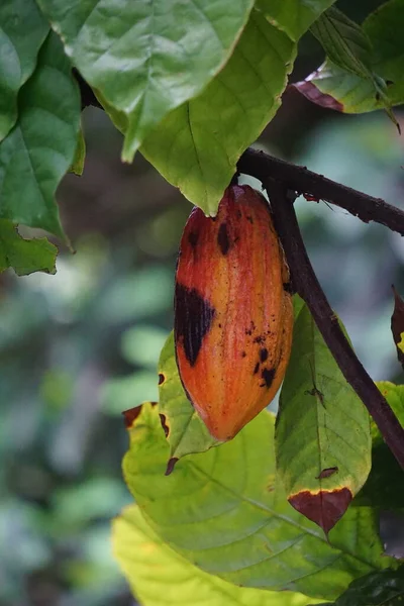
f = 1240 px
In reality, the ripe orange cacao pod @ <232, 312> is 0.072 meters wide.
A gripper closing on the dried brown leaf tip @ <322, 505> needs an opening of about 0.043 meters.
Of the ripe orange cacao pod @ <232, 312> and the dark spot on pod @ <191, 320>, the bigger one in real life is the ripe orange cacao pod.
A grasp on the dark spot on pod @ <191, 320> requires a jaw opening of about 0.024 meters.
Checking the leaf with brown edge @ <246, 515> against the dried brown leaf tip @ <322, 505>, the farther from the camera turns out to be the leaf with brown edge.
